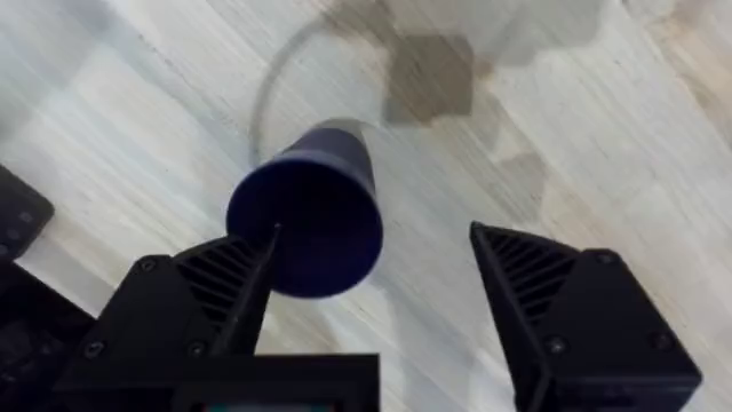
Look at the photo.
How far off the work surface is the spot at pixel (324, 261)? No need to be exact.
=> 83 millimeters
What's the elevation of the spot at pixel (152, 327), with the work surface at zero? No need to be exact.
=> 200 millimeters
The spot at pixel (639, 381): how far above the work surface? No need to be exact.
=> 213 millimeters
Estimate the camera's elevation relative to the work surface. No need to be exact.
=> 282 millimeters
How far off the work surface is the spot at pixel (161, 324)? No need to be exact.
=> 199 millimeters
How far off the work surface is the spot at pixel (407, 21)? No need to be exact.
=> 0 millimeters
